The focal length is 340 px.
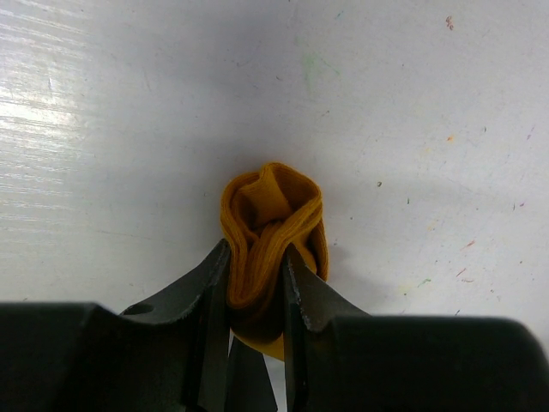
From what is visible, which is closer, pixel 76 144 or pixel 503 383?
pixel 503 383

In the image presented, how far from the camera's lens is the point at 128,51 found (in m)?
0.11

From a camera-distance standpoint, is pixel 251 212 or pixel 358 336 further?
pixel 251 212

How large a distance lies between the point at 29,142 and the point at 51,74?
0.03m

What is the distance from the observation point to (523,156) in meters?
0.20

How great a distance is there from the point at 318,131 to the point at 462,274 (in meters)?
0.17

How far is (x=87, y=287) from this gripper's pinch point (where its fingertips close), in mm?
80

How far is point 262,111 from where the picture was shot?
5.22 inches

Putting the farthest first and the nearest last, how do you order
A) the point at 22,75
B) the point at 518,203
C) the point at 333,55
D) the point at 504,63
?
the point at 518,203, the point at 504,63, the point at 333,55, the point at 22,75

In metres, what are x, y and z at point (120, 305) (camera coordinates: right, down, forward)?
(-0.074, 0.047, 0.161)

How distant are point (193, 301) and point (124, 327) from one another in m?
0.04

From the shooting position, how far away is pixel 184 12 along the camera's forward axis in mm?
107

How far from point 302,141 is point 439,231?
0.393ft

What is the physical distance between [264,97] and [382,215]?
0.10 metres

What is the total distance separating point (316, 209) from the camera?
0.15m

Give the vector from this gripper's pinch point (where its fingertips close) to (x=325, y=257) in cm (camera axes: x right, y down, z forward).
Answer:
(3.2, 0.7, 1.8)

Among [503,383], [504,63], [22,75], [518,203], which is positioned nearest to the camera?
[503,383]

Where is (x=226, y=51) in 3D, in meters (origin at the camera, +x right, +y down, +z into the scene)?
(-0.016, -0.055, 0.117)

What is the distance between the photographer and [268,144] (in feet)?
0.46

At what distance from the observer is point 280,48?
0.12 m

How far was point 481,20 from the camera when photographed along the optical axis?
14.1 cm

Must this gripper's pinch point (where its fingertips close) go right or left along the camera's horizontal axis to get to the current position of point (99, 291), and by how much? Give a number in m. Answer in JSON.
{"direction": "left", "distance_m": 0.074}

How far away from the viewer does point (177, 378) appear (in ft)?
0.21

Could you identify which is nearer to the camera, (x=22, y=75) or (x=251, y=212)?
(x=22, y=75)

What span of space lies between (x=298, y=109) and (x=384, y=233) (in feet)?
0.31

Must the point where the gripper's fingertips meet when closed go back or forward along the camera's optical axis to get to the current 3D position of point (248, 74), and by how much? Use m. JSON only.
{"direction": "back", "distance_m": 0.026}

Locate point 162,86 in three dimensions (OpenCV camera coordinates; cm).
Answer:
(-3.9, -4.3, 11.7)
